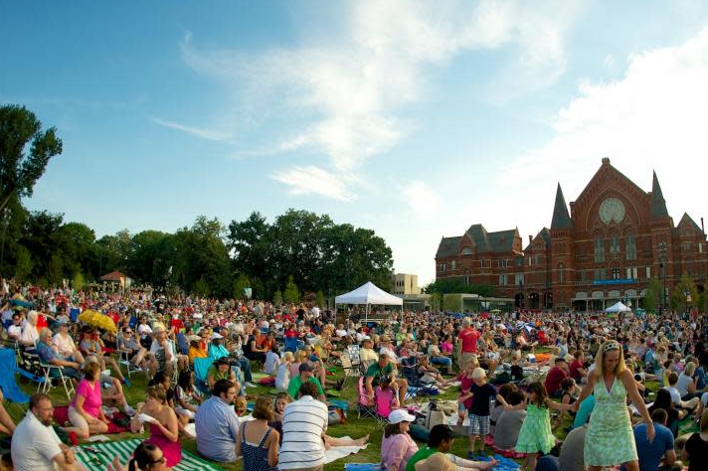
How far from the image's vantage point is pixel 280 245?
66279 mm

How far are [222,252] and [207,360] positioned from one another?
5382 centimetres

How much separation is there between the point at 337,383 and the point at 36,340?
652 centimetres

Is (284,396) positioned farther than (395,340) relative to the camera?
No

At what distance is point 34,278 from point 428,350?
173ft

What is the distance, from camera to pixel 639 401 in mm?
4898

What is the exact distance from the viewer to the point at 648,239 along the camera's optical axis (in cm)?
6543

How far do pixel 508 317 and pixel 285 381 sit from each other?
31.7 m

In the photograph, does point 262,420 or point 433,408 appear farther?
point 433,408

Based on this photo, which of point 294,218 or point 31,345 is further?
point 294,218

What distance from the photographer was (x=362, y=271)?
65917 millimetres

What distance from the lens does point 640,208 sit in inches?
2606

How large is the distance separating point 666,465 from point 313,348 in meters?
10.3

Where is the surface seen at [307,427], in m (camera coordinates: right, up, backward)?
(-0.50, -2.09, -5.91)

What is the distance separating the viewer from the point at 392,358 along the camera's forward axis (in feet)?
41.9

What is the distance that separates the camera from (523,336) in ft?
74.0

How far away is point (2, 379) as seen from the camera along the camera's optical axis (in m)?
9.13

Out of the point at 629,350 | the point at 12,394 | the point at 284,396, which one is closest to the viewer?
the point at 284,396

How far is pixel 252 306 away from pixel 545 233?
2153 inches

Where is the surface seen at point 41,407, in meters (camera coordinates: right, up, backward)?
(-2.97, -1.65, -5.40)

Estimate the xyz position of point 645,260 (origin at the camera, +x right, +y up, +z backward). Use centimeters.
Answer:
(3632, -317, -6551)

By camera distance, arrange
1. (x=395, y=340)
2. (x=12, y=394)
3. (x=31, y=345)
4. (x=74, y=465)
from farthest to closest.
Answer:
(x=395, y=340), (x=31, y=345), (x=12, y=394), (x=74, y=465)

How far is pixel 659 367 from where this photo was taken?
1372 cm
